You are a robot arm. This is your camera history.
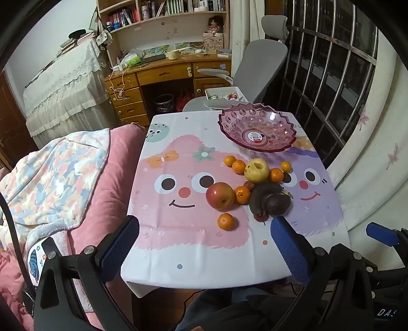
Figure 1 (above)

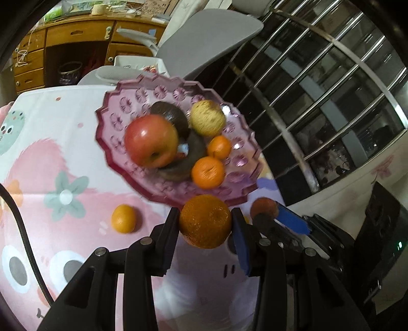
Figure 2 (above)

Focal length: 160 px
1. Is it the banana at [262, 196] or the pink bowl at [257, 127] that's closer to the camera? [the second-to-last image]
The banana
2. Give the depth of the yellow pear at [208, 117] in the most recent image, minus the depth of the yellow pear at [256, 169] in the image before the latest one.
-0.142m
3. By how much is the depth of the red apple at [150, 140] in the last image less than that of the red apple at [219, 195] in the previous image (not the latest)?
0.197m
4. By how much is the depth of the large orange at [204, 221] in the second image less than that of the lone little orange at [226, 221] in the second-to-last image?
0.248m
